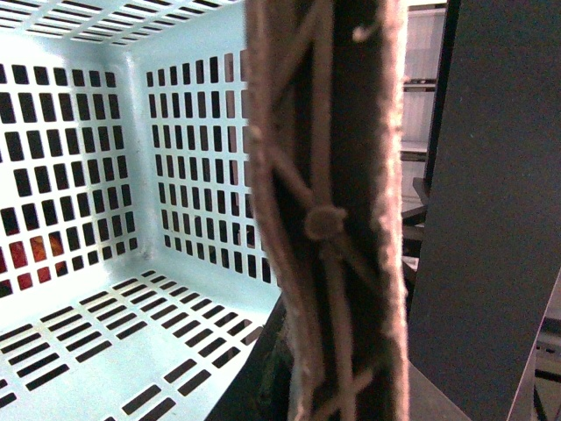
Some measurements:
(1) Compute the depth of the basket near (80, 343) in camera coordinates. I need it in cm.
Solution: 26.2 centimeters
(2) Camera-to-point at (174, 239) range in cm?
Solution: 34.8 centimeters
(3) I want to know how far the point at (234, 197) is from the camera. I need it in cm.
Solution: 29.2 centimeters
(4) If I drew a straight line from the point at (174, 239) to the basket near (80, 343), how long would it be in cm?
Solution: 12.1 centimeters
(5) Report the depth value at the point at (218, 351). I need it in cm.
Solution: 26.0 centimeters
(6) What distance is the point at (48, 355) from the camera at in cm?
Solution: 25.0 centimeters
